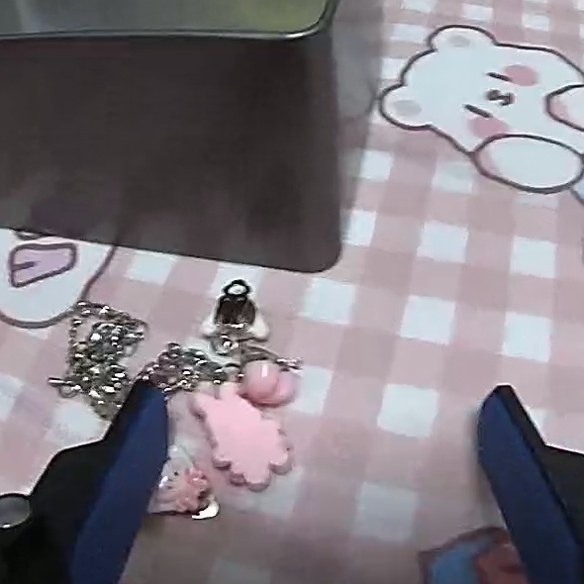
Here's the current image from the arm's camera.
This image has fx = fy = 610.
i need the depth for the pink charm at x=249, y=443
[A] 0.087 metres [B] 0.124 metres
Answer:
[B] 0.124 metres
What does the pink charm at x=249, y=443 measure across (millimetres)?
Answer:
15 millimetres
